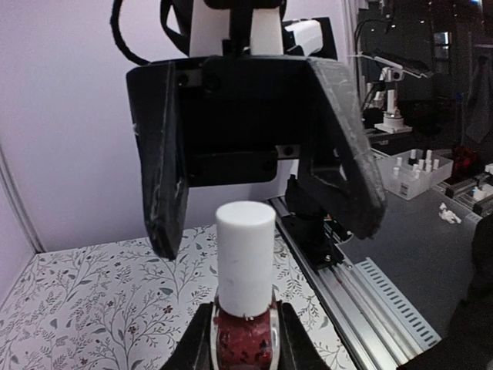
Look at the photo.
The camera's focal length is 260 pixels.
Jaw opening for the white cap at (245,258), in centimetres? The real width of the white cap at (245,258) is roughly 1.4 cm.
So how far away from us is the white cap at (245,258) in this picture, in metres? The white cap at (245,258) appears at a camera distance of 0.062 m.
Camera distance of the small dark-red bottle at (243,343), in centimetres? The small dark-red bottle at (243,343) appears at a camera distance of 6.5 cm.
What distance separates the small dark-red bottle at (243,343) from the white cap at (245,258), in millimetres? The segment joining the small dark-red bottle at (243,343) and the white cap at (245,258) has a length of 27 mm.
